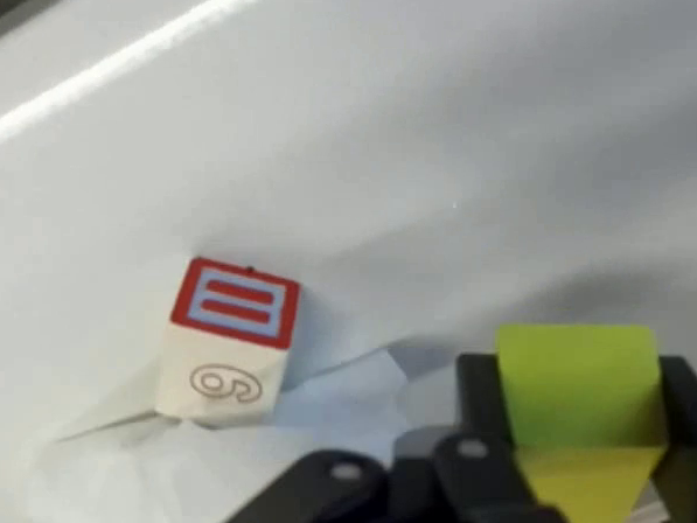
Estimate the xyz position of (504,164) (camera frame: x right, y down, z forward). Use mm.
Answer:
(38, -23, 206)

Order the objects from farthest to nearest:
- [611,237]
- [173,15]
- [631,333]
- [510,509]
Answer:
1. [611,237]
2. [173,15]
3. [631,333]
4. [510,509]

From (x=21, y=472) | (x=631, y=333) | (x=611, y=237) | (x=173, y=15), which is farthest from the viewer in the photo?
(x=21, y=472)

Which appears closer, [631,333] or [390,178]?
[631,333]

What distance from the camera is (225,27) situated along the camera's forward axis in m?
0.193

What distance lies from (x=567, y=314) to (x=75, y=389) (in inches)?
5.64

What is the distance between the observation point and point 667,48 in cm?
18.9

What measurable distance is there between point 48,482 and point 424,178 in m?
0.144

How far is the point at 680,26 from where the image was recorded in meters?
0.186

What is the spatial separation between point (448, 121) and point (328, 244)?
45mm

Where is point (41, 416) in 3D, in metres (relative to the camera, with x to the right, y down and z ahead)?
(-0.091, 0.047, 0.261)

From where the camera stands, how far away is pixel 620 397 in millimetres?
147

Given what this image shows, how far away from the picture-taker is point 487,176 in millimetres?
209

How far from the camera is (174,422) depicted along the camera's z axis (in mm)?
220

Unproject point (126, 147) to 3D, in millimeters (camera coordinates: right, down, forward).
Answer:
(-52, -27, 210)

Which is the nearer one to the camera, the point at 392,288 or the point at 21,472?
the point at 392,288

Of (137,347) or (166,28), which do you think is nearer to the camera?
(166,28)

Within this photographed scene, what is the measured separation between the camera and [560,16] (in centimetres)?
18.6

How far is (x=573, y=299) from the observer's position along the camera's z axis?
0.747 feet

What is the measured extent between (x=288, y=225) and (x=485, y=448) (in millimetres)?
108

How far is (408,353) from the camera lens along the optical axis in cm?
24.1

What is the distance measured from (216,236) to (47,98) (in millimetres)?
50
